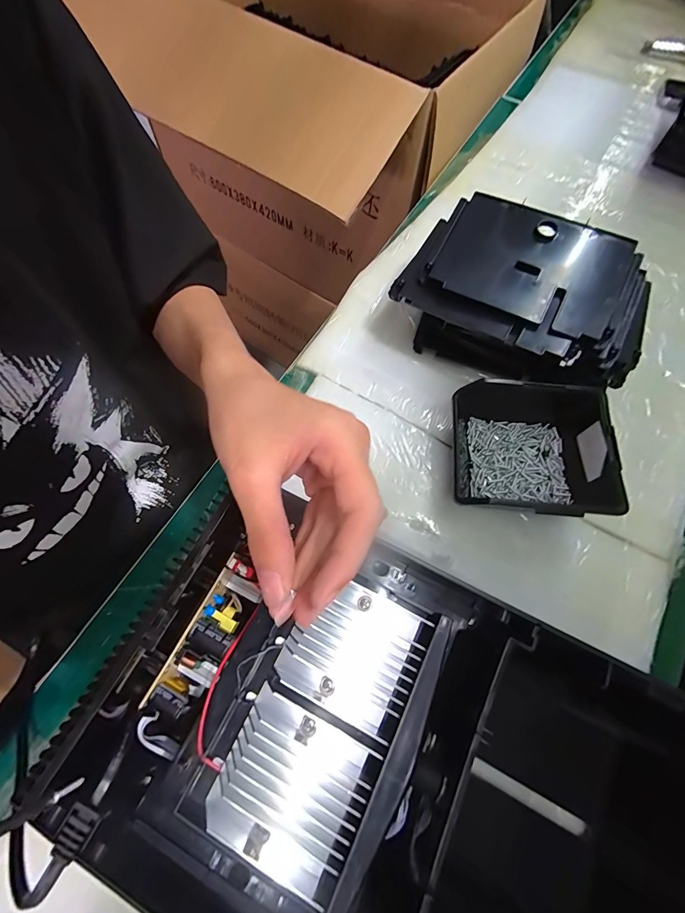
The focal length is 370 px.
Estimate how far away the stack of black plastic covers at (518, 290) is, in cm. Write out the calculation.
Endpoints: (395, 279), (642, 344)
Physical size ≈ 26.7 cm
Size in pixels = √((642 - 395)² + (344 - 279)²) = 255 px
Depth = focal length · physical size / size in pixels = 370 · 26.7 / 255 = 38.7 cm
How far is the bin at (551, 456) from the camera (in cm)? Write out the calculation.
Endpoints: (453, 450), (618, 450)
Physical size ≈ 15.6 cm
Size in pixels = 618 - 453 = 165 px
Depth = focal length · physical size / size in pixels = 370 · 15.6 / 165 = 35.0 cm
